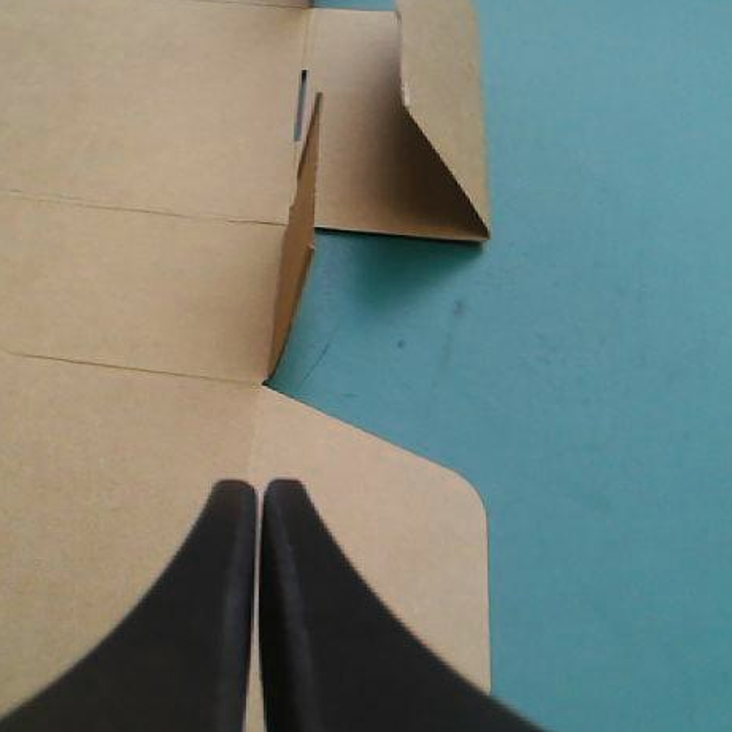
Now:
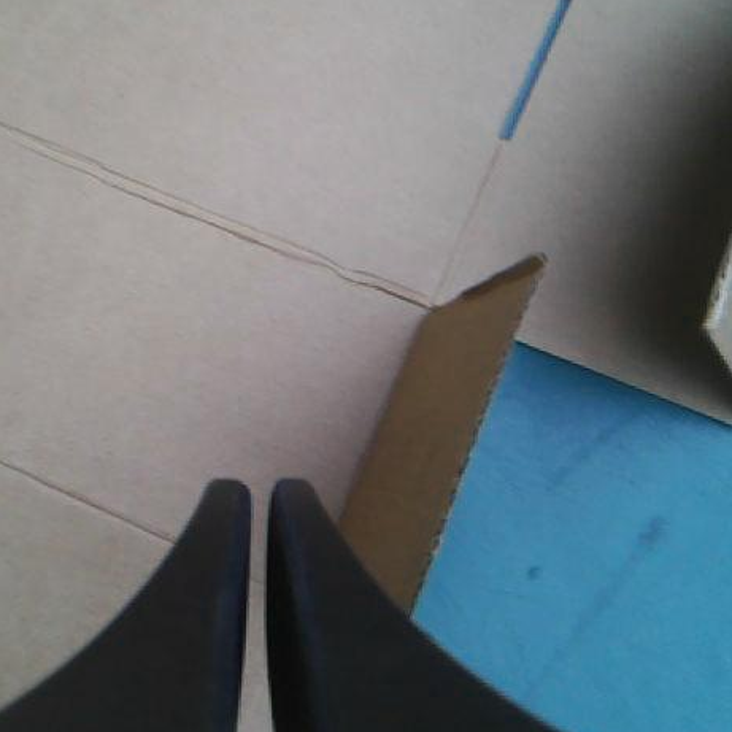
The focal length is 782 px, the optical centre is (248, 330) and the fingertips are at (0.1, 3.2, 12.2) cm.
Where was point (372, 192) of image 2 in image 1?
[233, 178]
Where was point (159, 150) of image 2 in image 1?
[95, 182]
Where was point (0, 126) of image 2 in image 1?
out of view
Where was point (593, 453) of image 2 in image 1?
[406, 276]
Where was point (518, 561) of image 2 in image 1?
[388, 341]
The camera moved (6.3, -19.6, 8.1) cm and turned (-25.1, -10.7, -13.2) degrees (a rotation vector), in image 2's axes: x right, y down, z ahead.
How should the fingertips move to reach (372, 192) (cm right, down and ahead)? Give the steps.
Match in image 1: (233, 178)
Lens distortion: small
Corrected for the turn = (233, 178) rotated by (25.1, 10.7, 13.2) degrees = (485, -226)
Shift in y = -226 − 192 = -418 px
Pixels from centre = -226 − 330 = -556 px
Depth = (focal length × move down − pixels from centre × move ahead) / shift = (782 × (-19.6) − (-556) × 8.1) / (-418) = (-15327.2 − (-4503.6)) / (-418) = -10823.6 / (-418) = 25.9 cm
Right of the camera = (x − centre x) × depth / focal length = (372 − 248) × 25.9 / 782 = 4.1 cm
Down from the camera = (y − centre y) × depth / focal length = (192 − 330) × 25.9 / 782 = -4.6 cm
From the fingertips = (right, down, depth) − fingertips = (4.1, -4.6, 25.9) − (0.1, 3.2, 12.2) = (4.0, -7.8, 13.7) cm
Between the fingers? no
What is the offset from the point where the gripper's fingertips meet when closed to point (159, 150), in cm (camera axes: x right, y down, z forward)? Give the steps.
Match in image 1: (95, 182)
Lens distortion: small
Corrected for the turn = (95, 182) rotated by (25.1, 10.7, 13.2) degrees = (318, -248)
Shift in y = -248 − 150 = -398 px
Pixels from centre = -248 − 330 = -578 px
Depth = (focal length × move down − pixels from centre × move ahead) / shift = (782 × (-19.6) − (-578) × 8.1) / (-398) = (-15327.2 − (-4681.8)) / (-398) = -10645.4 / (-398) = 26.7 cm
Right of the camera = (x − centre x) × depth / focal length = (159 − 248) × 26.7 / 782 = -3.0 cm
Down from the camera = (y − centre y) × depth / focal length = (150 − 330) × 26.7 / 782 = -6.1 cm
From the fingertips = (right, down, depth) − fingertips = (-3.0, -6.1, 26.7) − (0.1, 3.2, 12.2) = (-3.1, -9.3, 14.5) cm
Between the fingers? no
